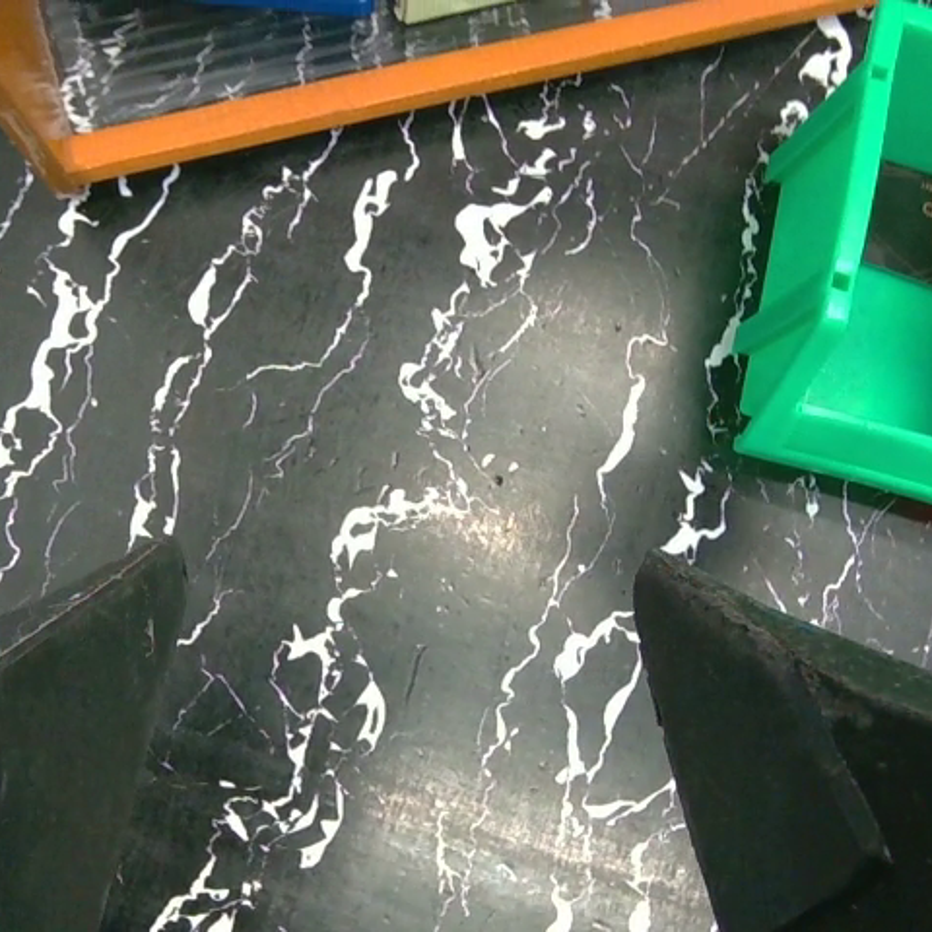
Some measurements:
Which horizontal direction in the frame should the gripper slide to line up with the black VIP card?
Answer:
right
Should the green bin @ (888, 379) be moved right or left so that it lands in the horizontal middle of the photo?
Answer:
left
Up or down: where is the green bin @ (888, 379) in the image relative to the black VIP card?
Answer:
down
